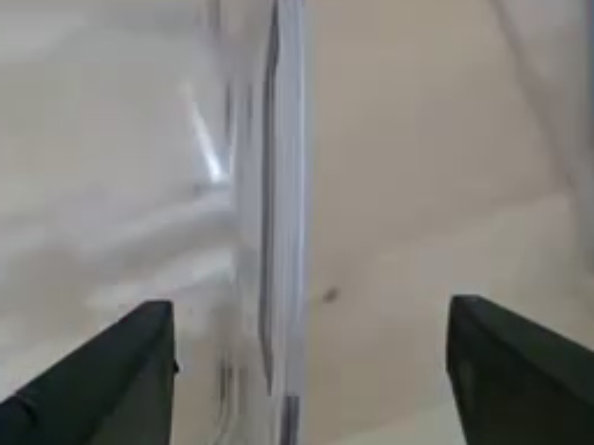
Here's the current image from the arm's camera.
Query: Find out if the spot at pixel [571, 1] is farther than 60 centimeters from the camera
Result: nope
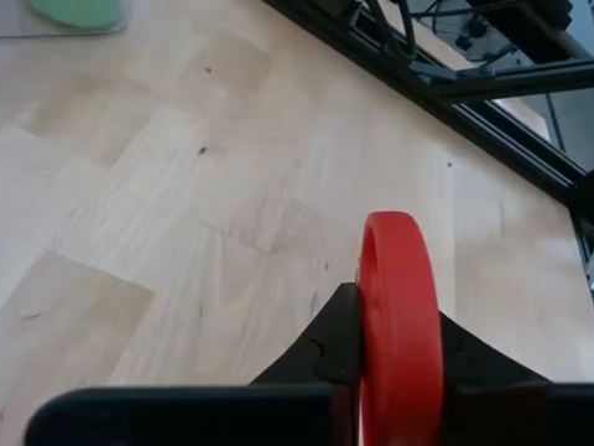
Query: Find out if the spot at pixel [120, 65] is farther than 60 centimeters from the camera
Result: nope
